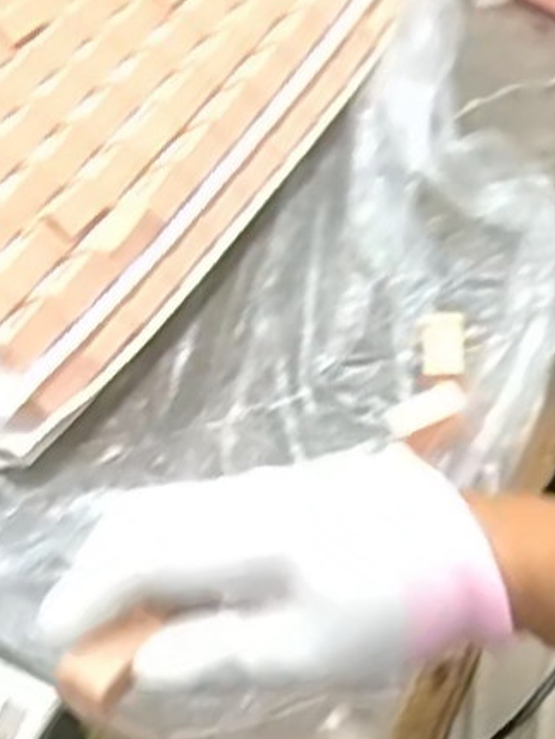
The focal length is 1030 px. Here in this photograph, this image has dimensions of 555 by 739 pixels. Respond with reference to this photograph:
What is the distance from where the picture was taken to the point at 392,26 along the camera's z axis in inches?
23.89

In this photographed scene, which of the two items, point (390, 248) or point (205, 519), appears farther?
point (390, 248)

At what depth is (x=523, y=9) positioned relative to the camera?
0.694 meters

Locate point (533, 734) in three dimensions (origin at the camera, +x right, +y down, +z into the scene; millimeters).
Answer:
(124, 177, 493)

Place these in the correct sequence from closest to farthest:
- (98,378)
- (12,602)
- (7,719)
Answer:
(7,719), (12,602), (98,378)

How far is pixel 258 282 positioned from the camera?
0.567m

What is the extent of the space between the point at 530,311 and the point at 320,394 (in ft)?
0.344

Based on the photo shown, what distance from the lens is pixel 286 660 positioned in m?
0.296

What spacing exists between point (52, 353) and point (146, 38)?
0.722ft

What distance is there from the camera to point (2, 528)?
44.1 centimetres

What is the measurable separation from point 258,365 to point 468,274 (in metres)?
0.124

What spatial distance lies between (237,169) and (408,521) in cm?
30.2

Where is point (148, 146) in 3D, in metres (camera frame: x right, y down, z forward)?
(-0.068, -0.115, 0.554)

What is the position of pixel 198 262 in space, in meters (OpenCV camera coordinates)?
(-0.041, -0.054, 0.534)

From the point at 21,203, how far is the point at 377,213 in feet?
0.608

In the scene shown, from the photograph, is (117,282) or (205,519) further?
(117,282)

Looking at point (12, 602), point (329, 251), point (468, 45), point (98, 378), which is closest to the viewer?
point (12, 602)

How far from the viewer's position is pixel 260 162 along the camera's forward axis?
0.573m

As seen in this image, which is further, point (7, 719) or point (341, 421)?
point (341, 421)

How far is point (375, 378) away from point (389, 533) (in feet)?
0.748

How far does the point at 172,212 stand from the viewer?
1.705 ft

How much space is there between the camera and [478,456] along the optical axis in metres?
0.454

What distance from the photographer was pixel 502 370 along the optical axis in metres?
0.464
